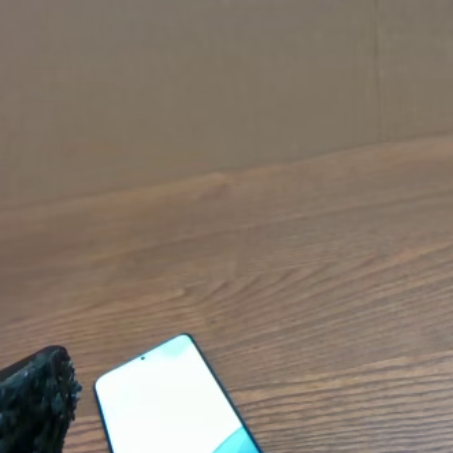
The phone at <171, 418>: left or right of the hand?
left
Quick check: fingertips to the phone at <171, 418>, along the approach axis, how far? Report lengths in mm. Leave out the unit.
123
